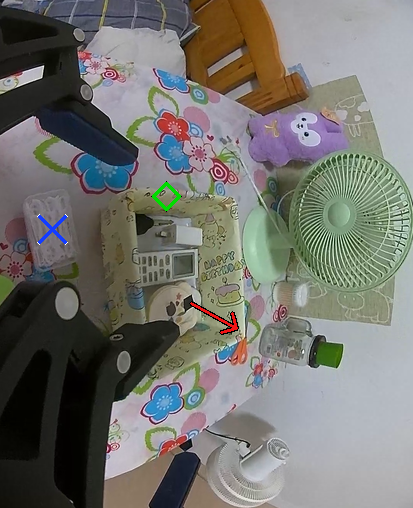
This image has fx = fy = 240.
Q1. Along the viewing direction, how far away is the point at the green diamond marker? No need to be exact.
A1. approximately 238 mm

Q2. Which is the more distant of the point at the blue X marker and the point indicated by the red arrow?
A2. the point indicated by the red arrow

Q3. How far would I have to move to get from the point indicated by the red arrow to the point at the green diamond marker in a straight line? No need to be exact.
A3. approximately 201 mm

